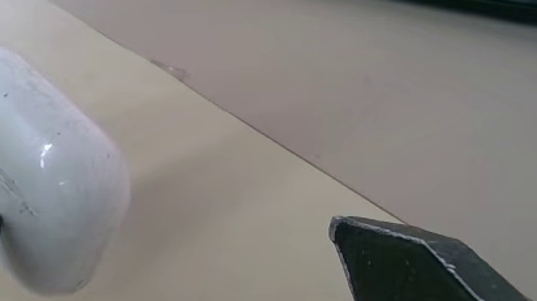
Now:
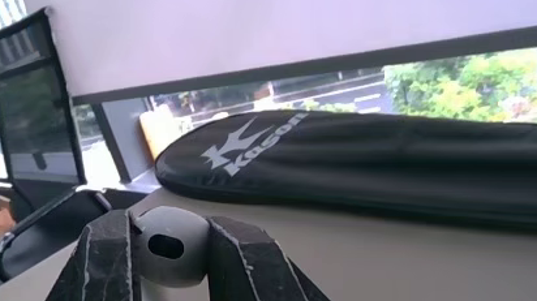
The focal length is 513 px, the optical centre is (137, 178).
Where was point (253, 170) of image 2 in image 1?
out of view
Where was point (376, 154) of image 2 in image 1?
out of view
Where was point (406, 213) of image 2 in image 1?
out of view
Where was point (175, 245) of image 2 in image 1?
moved
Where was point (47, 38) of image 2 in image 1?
out of view
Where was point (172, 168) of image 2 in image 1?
out of view
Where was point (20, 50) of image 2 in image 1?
out of view
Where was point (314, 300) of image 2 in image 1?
on the gripper
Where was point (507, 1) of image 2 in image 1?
out of view
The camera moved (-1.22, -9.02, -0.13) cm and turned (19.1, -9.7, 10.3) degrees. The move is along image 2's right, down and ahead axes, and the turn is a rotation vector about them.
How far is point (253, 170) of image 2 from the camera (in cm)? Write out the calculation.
Same point in image 1: out of view, so can't triangulate
Depth ≈ 58.4 cm
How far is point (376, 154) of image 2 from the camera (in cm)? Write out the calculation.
Same point in image 1: out of view, so can't triangulate
Depth ≈ 50.2 cm
